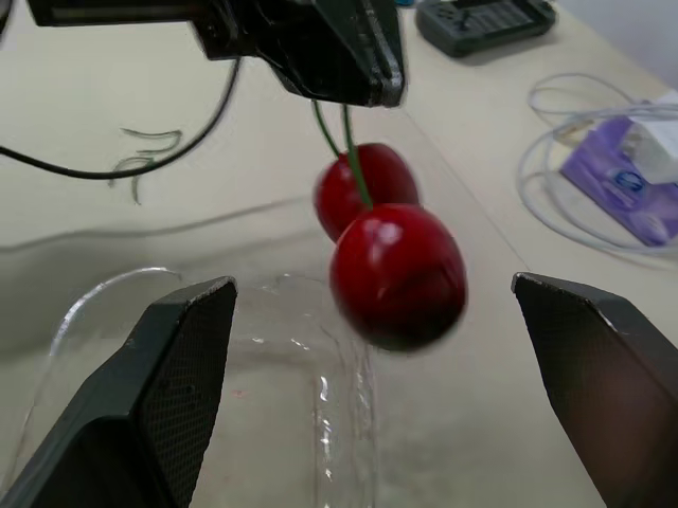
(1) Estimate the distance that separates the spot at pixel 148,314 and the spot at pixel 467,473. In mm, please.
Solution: About 237mm.
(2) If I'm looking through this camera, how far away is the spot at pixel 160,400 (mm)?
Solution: About 61mm.
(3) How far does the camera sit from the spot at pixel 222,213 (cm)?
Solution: About 33.2cm.
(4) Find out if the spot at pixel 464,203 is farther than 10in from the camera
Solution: Yes.
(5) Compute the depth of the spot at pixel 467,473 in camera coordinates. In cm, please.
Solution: About 24.5cm.
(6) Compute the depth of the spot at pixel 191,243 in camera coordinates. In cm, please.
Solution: About 31.2cm.
